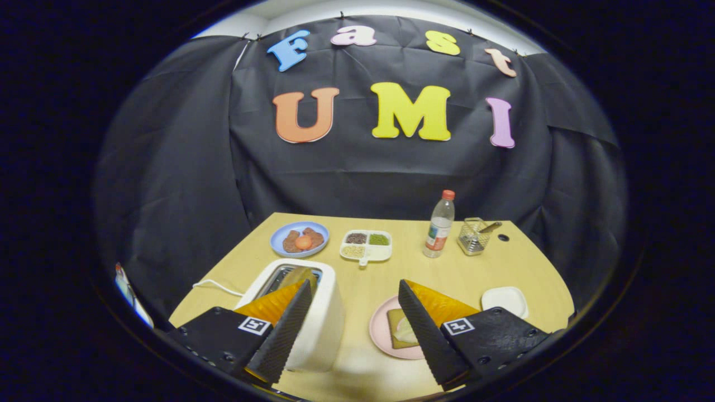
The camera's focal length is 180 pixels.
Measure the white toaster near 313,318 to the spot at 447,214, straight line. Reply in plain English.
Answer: Close to 42.0 centimetres.
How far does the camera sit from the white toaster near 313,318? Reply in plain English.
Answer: Roughly 16.5 centimetres from the viewpoint.
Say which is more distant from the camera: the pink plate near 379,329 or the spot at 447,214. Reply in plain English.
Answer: the spot at 447,214
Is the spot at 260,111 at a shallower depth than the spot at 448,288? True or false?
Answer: False.
